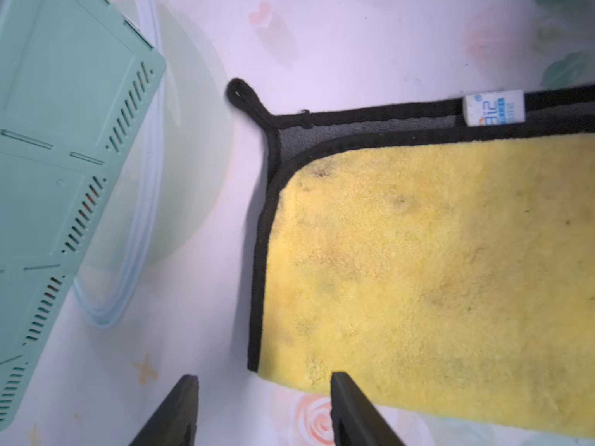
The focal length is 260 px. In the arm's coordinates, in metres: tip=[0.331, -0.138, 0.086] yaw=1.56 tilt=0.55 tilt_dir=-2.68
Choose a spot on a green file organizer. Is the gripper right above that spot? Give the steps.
Green file organizer: pixel (51, 105)
Where the gripper would land: (295, 315)
Error right in the picture ≈ -0.119 m
Error up in the picture ≈ 0.111 m
Picture right, in the arm's axes = (cos(yaw), sin(yaw)) = (cos(1.56), sin(1.56)) = (0.011, 1.000)
Picture up, in the arm's axes = (-sin(yaw), cos(yaw)) = (-1.000, 0.011)
Move = error right × picture right + error up × picture up = -0.119 × (0.011, 1.000) + 0.111 × (-1.000, 0.011) = (-0.112, -0.118) m
Goal = tip + move = (0.331, -0.138) + (-0.112, -0.118) = (0.219, -0.256) m
Distance to move = √((-0.112)² + (-0.118)²) = 0.163 m
Lined up (within 0.02 m)? 0.163 ≥ 0.02, so no
